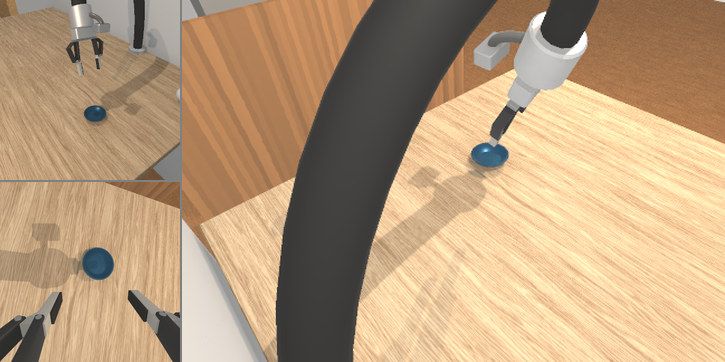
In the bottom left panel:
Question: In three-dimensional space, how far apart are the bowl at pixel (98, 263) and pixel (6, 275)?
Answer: 19.8 centimeters

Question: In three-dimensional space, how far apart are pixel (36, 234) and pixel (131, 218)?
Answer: 25.3 centimeters

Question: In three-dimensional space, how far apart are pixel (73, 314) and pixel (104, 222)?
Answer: 24.1 centimeters

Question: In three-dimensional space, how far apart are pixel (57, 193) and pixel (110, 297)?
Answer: 28.6 centimeters

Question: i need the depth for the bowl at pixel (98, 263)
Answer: 27.3 centimeters

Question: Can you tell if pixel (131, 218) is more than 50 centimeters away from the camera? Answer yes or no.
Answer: no

